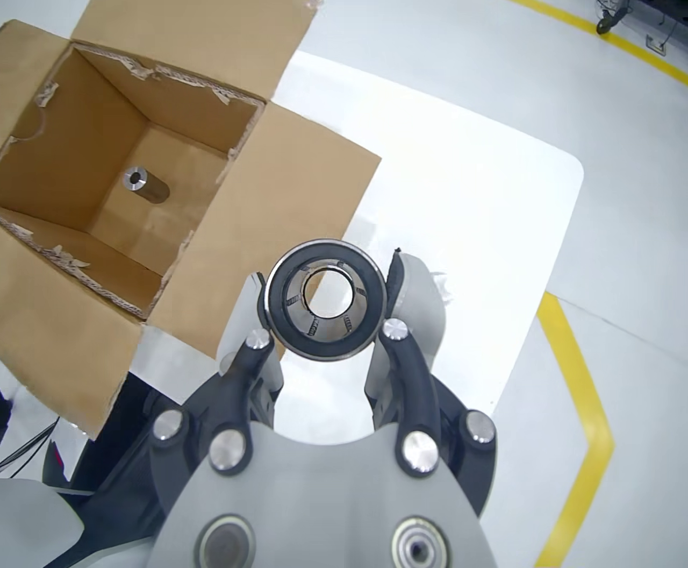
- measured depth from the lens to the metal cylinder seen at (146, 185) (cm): 35.9
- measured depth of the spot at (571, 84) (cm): 105.0
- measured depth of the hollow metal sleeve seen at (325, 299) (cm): 36.8
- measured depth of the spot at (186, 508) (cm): 4.9
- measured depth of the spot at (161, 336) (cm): 38.0
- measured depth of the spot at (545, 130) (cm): 102.8
